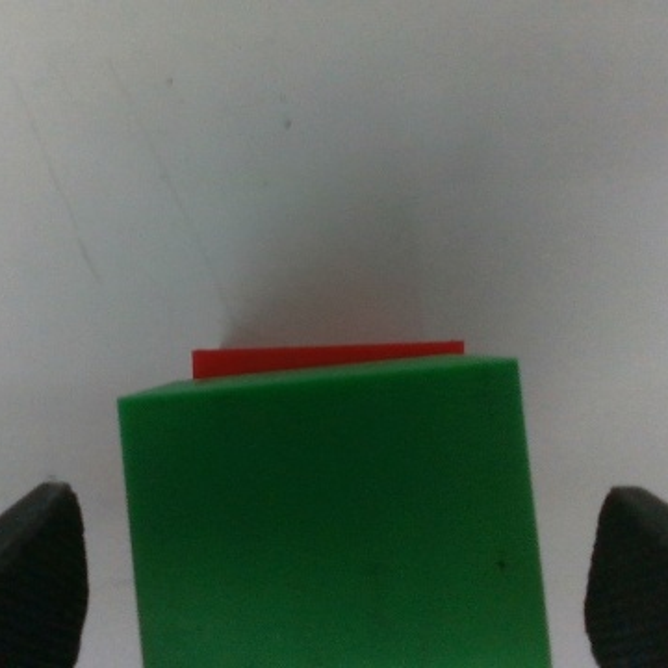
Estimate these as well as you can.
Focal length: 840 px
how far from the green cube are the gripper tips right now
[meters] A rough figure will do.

0.01

